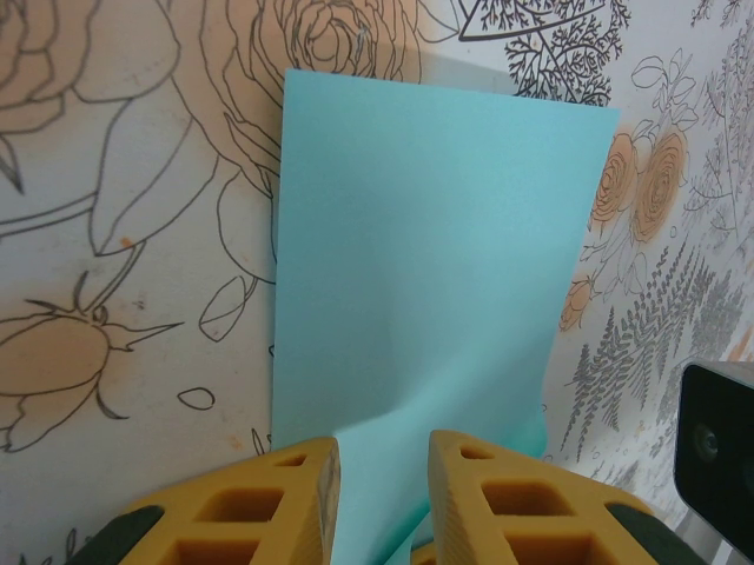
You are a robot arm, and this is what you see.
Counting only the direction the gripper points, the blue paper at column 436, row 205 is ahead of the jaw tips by 1.6 centimeters.
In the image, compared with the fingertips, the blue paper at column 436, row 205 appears higher.
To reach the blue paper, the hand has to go right.
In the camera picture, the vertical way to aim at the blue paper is up.
